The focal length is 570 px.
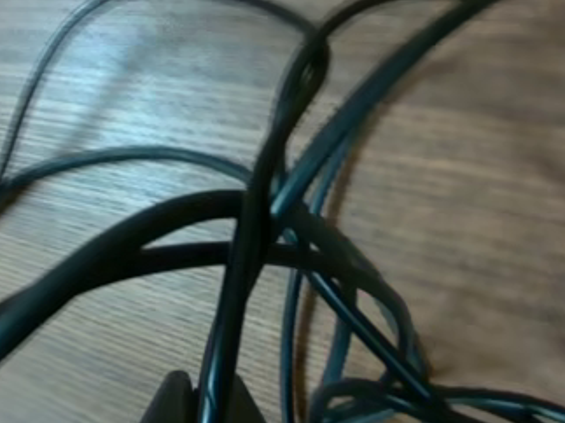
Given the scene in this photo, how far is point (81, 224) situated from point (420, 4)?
13.0 cm

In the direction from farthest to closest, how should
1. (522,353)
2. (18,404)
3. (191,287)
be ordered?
(18,404)
(191,287)
(522,353)

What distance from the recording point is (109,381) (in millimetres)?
187

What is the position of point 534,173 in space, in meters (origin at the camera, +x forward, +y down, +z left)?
(0.149, -0.009, -0.062)

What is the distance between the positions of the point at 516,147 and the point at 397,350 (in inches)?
2.33

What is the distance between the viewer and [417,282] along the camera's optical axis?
157 millimetres

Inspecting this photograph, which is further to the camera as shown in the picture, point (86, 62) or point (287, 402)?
point (86, 62)

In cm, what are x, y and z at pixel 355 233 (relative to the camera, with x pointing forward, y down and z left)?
(16.3, 0.6, -2.0)

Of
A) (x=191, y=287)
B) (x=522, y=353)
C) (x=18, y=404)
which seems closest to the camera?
(x=522, y=353)

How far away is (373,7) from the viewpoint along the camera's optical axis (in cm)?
16.5

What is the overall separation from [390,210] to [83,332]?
0.112m

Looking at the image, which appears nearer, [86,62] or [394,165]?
[394,165]

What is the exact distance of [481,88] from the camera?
0.507 feet

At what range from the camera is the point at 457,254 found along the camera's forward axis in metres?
0.154

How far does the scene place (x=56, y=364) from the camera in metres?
0.194

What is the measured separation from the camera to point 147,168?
0.613ft

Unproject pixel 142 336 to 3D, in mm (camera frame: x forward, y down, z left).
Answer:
(184, 41, 46)

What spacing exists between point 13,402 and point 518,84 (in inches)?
7.69

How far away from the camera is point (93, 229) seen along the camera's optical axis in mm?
193

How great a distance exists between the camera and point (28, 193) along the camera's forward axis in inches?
8.03

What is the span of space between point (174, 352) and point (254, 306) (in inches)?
1.26

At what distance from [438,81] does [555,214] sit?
4.4 cm

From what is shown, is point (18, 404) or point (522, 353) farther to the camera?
point (18, 404)
